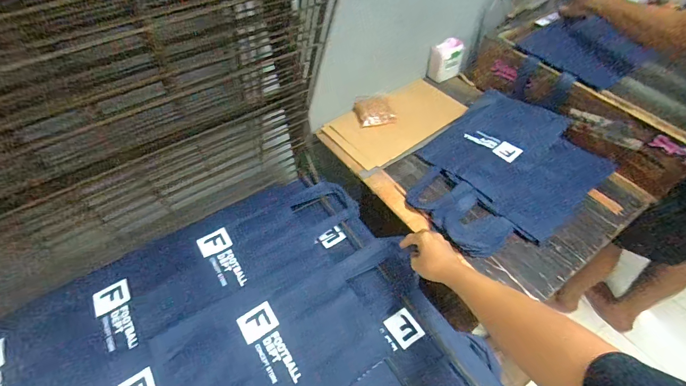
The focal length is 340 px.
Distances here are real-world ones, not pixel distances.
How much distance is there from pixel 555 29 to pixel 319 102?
84.2cm

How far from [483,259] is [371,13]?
0.795 m

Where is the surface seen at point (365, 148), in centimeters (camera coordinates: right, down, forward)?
(6.1, -12.5, 95.1)

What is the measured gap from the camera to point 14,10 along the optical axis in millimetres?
492

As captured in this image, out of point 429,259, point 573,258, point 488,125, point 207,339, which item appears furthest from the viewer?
point 488,125

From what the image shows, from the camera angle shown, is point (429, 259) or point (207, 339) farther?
point (207, 339)

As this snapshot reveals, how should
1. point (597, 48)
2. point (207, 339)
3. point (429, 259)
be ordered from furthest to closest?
point (597, 48) → point (207, 339) → point (429, 259)

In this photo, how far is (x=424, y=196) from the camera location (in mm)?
830

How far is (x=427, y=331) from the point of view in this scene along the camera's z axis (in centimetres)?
61.5

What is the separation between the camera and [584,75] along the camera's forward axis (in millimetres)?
1175

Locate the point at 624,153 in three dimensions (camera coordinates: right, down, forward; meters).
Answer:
(0.690, -0.097, 0.837)

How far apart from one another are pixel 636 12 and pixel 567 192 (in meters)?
0.521

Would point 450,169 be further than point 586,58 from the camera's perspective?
No

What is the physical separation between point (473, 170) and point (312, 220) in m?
0.428

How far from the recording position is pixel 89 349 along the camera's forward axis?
595 mm

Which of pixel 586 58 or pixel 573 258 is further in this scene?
pixel 586 58

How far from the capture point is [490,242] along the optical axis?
736mm

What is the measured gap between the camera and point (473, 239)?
2.445 ft

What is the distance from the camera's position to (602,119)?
2.754ft

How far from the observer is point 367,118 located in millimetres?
984

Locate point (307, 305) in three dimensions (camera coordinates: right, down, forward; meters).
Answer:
(-0.066, 0.211, 0.638)

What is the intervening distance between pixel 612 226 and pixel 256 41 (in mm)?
859

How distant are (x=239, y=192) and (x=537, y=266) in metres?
0.682
